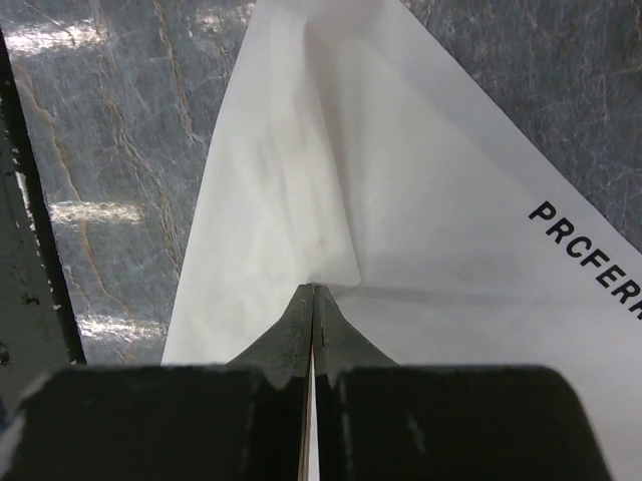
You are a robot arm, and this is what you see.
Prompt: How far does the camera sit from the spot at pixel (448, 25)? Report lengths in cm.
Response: 12 cm or so.

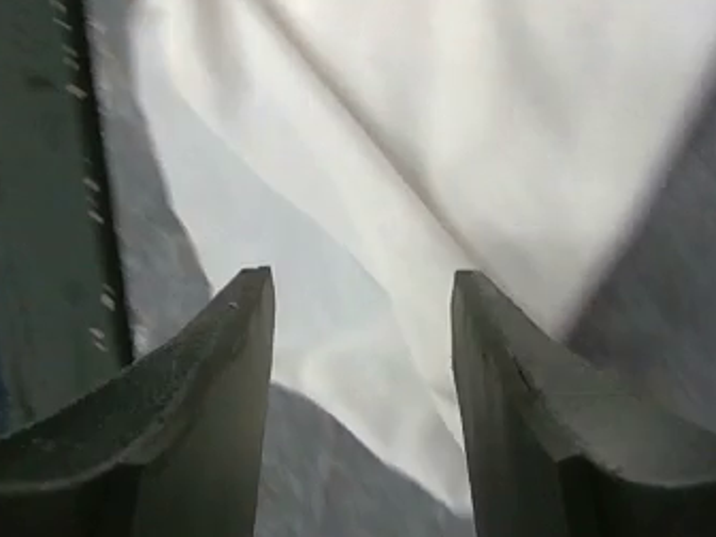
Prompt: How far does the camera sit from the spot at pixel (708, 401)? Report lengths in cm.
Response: 24 cm or so.

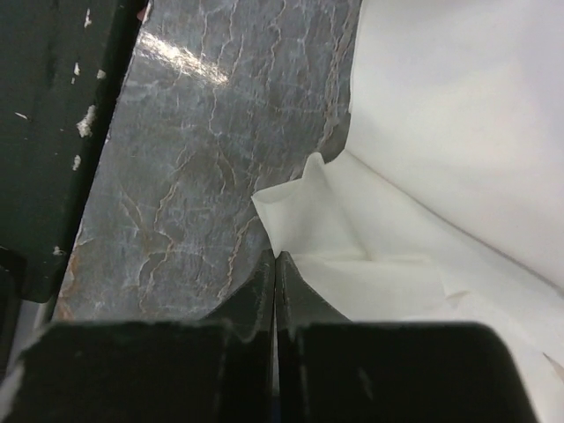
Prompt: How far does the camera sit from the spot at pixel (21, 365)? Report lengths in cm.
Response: 3 cm or so.

